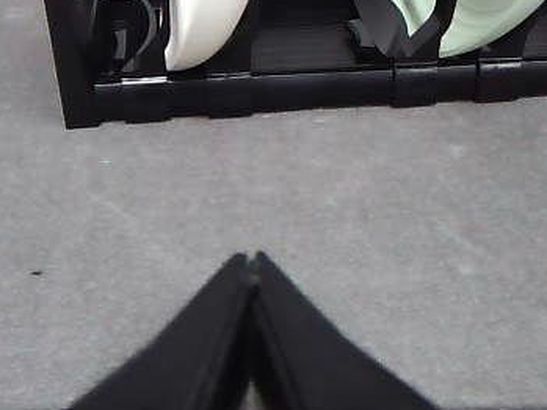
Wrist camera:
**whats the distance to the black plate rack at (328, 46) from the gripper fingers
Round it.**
31 cm

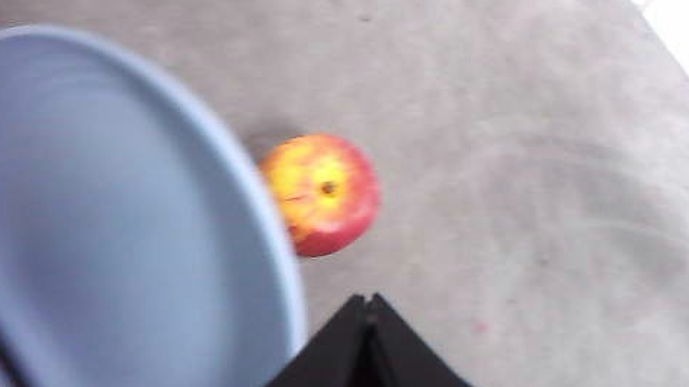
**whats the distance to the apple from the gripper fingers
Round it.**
27 cm

